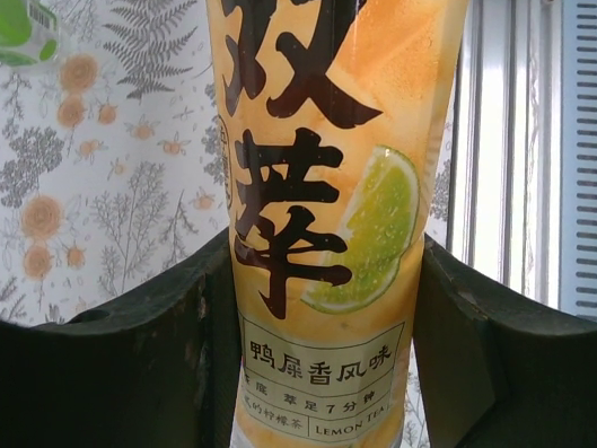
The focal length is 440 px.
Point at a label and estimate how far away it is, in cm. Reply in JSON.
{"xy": [318, 394], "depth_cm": 11.2}
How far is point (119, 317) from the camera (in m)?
0.07
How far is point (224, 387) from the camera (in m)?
0.11
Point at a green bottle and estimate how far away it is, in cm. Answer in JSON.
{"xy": [12, 27], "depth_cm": 37.6}
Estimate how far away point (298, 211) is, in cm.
9.2
